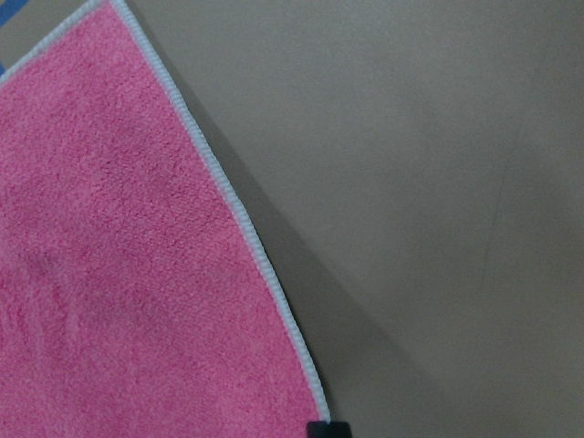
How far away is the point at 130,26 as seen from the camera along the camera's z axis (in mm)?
208

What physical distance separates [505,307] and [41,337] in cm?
22.1

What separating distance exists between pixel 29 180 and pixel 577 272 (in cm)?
25.7

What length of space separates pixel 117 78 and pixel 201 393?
15.9cm

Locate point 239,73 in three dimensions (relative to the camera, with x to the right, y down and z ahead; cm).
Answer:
(-2.5, -6.8, 19.7)

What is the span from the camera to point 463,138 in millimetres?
175

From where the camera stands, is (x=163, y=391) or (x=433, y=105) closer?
(x=433, y=105)

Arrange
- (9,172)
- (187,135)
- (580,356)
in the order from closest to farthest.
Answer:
(580,356), (187,135), (9,172)

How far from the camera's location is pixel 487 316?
172mm

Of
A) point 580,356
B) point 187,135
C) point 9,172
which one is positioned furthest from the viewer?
point 9,172

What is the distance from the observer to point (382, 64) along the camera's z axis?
7.20 inches

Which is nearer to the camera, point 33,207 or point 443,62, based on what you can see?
point 443,62

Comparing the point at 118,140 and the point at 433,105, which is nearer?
the point at 433,105

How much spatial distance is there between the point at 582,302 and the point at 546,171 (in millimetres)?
54

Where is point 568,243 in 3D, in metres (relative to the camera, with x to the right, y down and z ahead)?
(0.109, 0.010, 0.166)

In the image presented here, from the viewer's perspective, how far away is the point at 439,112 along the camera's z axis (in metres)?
0.18

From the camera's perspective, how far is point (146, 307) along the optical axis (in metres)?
0.20

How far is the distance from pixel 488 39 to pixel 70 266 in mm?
219

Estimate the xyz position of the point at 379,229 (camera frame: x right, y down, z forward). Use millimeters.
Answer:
(38, 5, 182)

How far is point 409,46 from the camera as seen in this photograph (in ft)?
0.59

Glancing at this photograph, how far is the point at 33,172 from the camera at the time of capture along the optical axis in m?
0.22

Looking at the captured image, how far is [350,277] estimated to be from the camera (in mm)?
185

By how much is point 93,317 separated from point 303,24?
0.566ft
